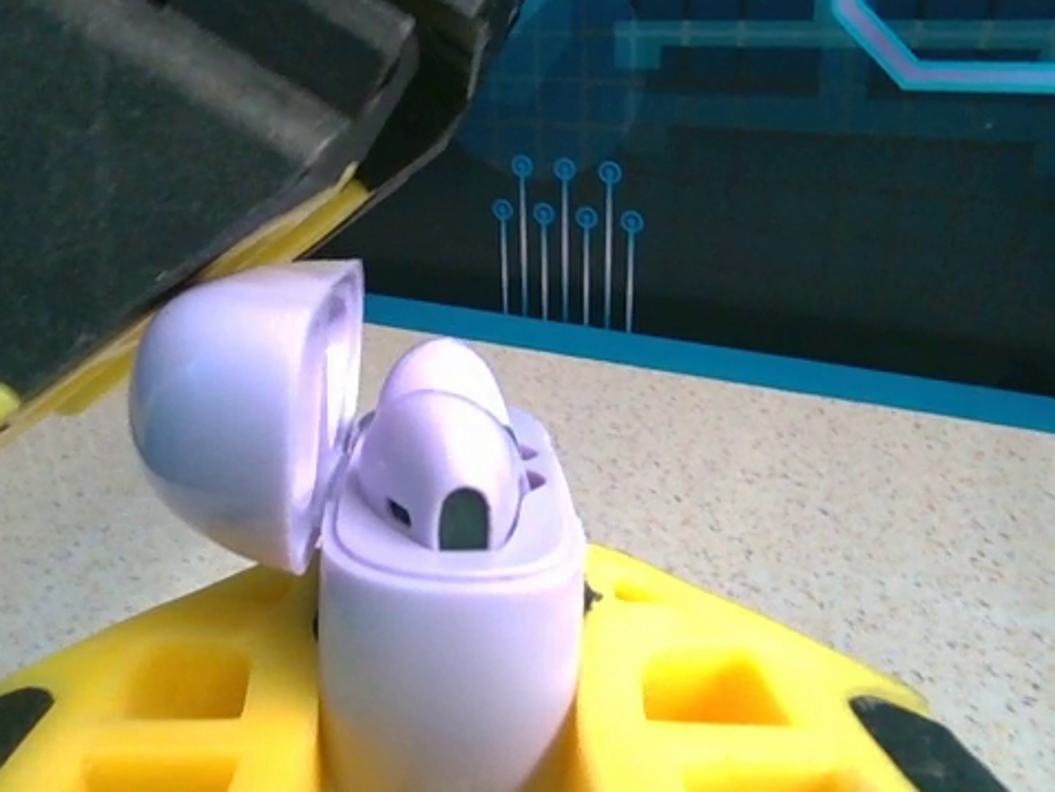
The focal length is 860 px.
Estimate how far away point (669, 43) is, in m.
0.61
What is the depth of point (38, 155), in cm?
6.8
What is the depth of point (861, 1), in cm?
54.5
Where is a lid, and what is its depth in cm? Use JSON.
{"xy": [244, 392], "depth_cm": 6.7}
